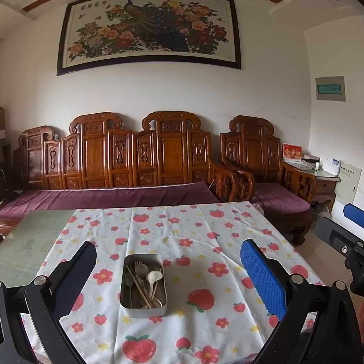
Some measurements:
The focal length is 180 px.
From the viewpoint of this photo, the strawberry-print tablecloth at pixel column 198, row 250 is 25 inches away.
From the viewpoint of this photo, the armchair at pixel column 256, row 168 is 66 inches away.
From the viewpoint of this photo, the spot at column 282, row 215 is 45 inches away.
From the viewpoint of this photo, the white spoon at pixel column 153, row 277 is 18 inches away.
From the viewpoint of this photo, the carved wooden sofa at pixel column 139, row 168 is 60 inches away.
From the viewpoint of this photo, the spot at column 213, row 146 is 66 inches away.
